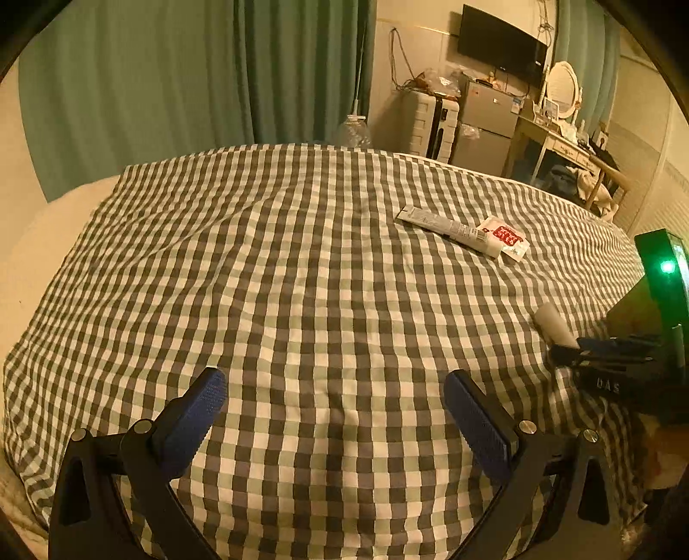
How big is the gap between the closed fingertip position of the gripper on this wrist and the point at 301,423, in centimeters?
4.8

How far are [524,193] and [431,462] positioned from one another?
39.2cm

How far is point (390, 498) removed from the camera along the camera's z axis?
115 mm

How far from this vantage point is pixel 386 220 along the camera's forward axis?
0.262 m

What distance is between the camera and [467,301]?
20.5 cm

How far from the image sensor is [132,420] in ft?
0.424

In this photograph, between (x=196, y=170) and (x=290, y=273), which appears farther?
(x=196, y=170)

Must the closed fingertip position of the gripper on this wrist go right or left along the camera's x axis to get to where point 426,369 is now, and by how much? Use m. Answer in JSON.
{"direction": "right", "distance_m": 0.063}

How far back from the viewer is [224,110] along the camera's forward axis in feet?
4.317

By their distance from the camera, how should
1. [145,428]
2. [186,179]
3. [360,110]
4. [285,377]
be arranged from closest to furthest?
[145,428], [285,377], [186,179], [360,110]

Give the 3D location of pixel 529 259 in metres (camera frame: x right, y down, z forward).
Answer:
(0.225, -0.040, 0.243)

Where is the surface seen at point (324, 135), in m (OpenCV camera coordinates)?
(-0.071, -1.175, 1.705)

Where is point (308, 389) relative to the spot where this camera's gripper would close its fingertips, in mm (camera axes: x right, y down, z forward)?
(-16, 25, 28)

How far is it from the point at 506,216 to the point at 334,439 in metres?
0.328

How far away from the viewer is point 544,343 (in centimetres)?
17.7

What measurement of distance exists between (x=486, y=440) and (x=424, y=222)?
0.234 metres

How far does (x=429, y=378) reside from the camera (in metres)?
0.163

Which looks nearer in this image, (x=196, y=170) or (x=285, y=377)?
(x=285, y=377)

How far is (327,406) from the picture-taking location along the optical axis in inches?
5.98

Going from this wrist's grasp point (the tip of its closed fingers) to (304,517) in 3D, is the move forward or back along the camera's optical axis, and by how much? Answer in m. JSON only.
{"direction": "back", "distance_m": 0.022}

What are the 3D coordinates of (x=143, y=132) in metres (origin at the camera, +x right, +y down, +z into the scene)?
(-0.705, -0.600, 0.648)

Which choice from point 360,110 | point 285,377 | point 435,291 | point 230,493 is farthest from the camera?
point 360,110

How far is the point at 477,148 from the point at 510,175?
0.579 metres

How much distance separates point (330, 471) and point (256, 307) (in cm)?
12.6

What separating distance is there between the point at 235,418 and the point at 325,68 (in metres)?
1.981

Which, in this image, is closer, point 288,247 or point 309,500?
point 309,500

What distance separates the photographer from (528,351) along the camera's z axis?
17.3 cm
